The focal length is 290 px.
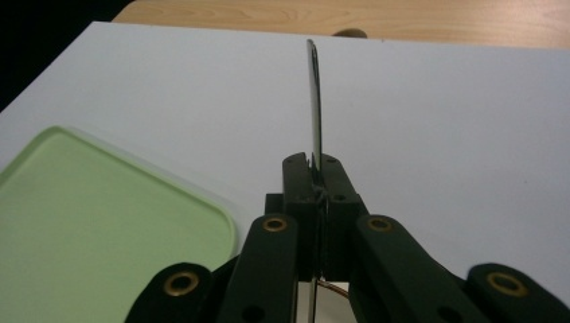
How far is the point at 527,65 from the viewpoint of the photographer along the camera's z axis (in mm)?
237

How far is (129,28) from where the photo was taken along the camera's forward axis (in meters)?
0.514

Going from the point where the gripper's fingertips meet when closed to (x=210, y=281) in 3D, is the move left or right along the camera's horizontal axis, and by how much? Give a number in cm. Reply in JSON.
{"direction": "left", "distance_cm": 2.3}

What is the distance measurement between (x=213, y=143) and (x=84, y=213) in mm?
161

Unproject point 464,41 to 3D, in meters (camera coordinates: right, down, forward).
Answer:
(0.180, -0.120, 0.290)

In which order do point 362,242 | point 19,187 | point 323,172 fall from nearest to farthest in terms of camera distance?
point 362,242 → point 323,172 → point 19,187

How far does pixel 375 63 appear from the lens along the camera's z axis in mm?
289

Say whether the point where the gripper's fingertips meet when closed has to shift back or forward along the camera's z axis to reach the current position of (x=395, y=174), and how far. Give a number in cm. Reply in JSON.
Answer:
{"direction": "forward", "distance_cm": 11.6}

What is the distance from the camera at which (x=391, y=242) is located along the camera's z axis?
0.066 metres

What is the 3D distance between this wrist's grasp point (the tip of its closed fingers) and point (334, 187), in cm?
2.6

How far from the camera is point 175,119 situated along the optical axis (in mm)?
348

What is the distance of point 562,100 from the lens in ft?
0.704

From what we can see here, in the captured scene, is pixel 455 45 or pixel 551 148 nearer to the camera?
pixel 551 148

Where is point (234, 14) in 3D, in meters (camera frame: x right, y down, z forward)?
(-0.079, -0.234, 0.463)

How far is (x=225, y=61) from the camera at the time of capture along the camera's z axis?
373mm

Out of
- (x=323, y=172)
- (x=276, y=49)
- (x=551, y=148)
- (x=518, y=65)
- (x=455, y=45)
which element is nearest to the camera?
(x=323, y=172)

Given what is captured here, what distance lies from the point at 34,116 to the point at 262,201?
449 millimetres

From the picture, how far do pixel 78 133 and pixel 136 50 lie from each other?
0.557 ft

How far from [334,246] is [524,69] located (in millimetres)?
259

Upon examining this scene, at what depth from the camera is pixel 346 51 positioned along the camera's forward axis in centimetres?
31.0

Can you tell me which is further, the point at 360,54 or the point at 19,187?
the point at 19,187

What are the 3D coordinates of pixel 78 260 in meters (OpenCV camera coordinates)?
(-0.202, 0.098, 0.285)

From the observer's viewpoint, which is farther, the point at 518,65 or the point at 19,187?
the point at 19,187

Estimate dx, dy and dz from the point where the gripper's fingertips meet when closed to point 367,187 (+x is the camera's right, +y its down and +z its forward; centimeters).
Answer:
(5.7, 1.4, 11.8)

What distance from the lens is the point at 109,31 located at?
1.755 ft

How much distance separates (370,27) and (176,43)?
27.9 centimetres

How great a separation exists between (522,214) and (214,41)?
38.8cm
